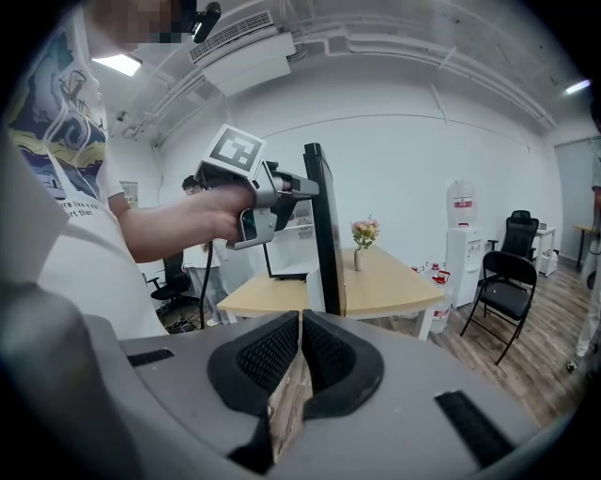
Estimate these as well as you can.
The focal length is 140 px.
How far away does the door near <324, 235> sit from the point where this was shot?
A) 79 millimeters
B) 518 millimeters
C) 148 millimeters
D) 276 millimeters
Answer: D
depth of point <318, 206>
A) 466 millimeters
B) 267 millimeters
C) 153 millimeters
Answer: B
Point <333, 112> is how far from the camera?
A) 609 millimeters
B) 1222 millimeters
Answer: B
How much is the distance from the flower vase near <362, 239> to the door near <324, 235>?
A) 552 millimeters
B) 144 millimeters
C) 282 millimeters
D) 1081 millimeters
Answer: A
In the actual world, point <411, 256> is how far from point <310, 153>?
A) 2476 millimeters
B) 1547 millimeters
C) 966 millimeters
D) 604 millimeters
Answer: B
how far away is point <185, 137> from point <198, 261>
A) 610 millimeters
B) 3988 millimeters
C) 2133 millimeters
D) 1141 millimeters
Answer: C
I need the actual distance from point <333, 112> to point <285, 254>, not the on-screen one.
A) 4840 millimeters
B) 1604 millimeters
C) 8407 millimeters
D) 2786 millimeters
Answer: B
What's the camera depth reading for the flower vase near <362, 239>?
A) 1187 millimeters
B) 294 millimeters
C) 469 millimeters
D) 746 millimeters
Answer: D
